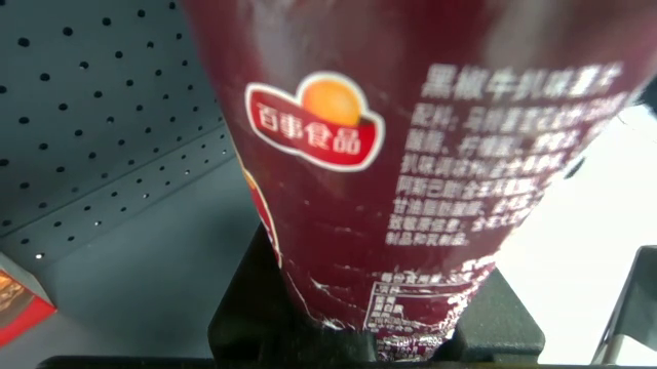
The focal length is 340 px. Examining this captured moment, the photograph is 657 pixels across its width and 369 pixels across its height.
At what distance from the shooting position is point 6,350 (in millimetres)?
243

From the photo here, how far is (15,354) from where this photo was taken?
9.53 inches

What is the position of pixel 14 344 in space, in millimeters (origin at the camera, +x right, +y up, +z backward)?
(-233, -117, -245)

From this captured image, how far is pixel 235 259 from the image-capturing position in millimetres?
324

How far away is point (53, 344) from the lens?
0.819 ft

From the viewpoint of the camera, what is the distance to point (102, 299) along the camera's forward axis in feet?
0.916

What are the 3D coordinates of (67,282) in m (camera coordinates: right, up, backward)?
(-0.224, -0.081, -0.283)

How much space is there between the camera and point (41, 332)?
25.3 cm

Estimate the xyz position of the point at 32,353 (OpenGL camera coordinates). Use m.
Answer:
(-0.219, -0.122, -0.244)

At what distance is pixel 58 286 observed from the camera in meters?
0.279

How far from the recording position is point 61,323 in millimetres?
261

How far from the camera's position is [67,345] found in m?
0.251
